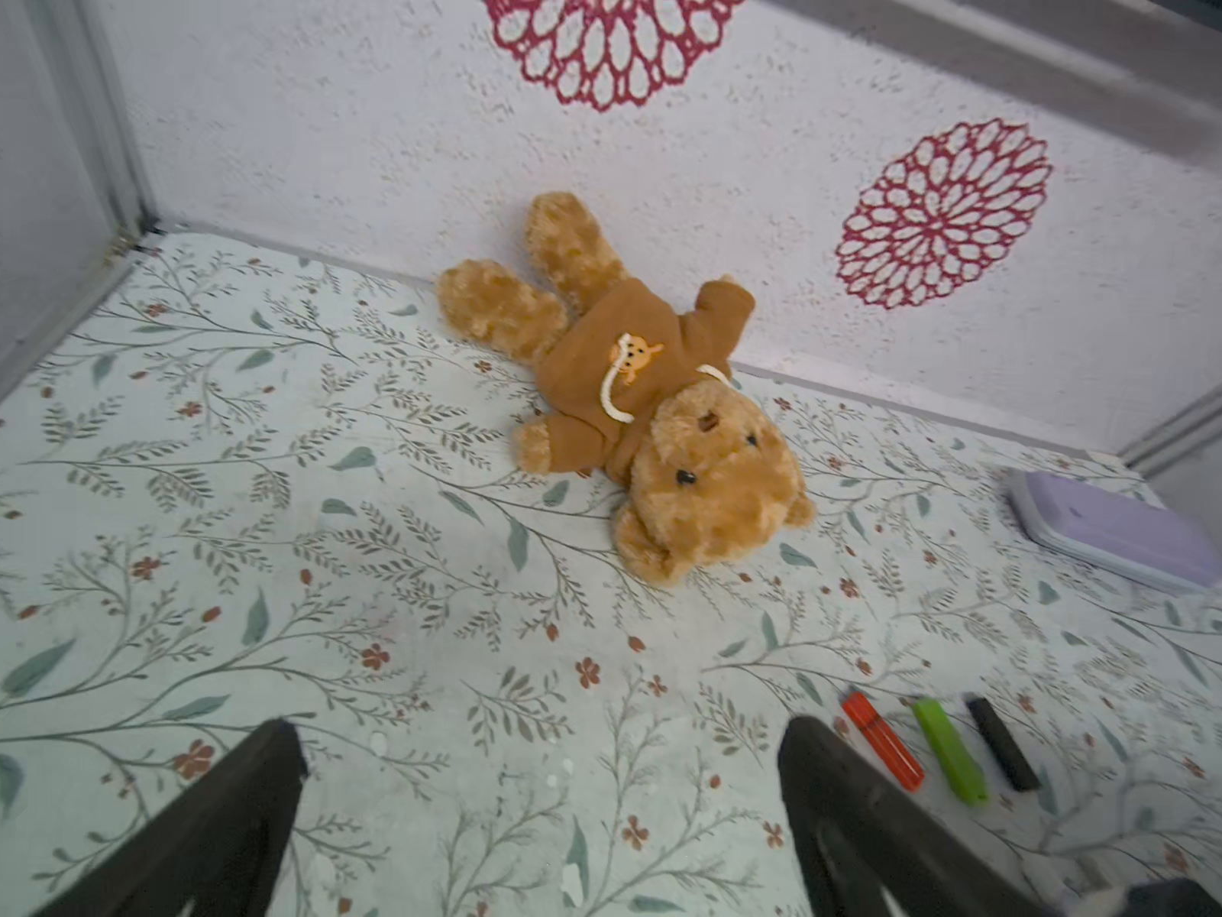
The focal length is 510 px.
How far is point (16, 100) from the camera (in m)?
0.382
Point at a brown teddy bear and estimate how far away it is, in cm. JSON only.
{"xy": [653, 418], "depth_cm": 37.2}
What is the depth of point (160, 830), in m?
0.067
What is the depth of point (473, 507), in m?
0.372
